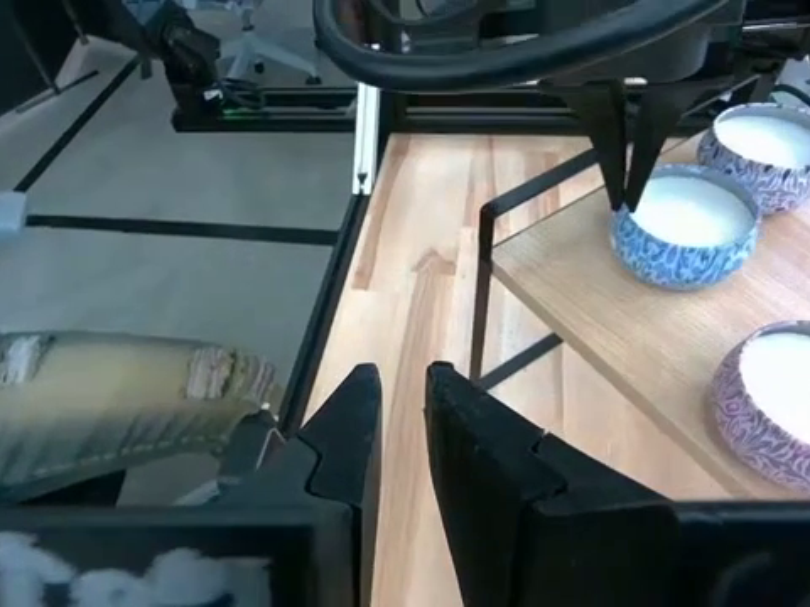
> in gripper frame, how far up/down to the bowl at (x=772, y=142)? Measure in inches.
1.3 inches up.
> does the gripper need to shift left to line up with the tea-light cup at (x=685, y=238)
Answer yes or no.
No.
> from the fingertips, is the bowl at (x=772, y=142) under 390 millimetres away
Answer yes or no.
Yes.
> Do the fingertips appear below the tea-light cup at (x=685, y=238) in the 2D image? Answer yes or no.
Yes.
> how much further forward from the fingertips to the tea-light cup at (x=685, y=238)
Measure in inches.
Around 5.9 inches.
